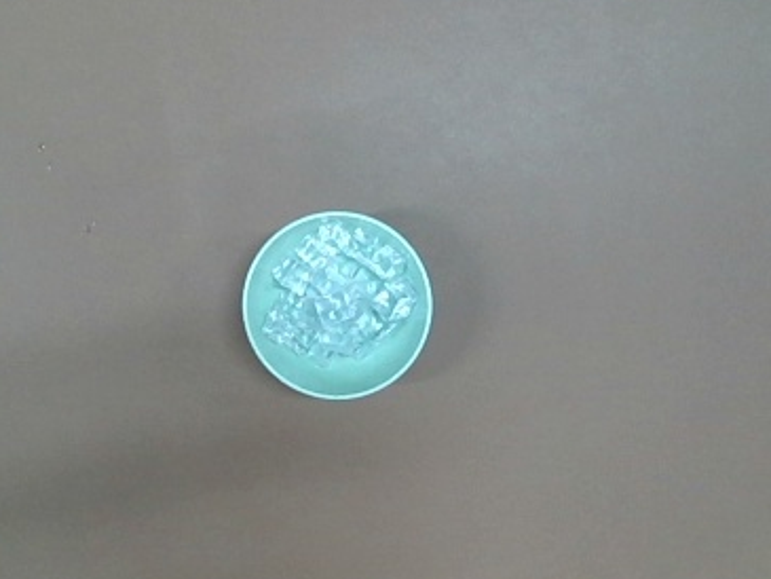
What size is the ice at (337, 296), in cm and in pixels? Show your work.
Physical size ≈ 10.6 cm
Edge pixels: (288, 346), (389, 245)
Size in pixels = sqrt((389 - 288)^2 + (346 - 245)^2) = 143 px
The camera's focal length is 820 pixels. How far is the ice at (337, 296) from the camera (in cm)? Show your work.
Distance from the camera = focal length * physical size / size in pixels = 820 * 10.6 / 143 = 60.8 cm
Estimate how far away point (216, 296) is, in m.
0.630
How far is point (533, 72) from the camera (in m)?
0.604
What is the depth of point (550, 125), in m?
0.609
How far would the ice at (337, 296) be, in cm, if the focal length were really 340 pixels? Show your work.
Distance from the camera = focal length * physical size / size in pixels = 340 * 10.6 / 143 = 25.2 cm
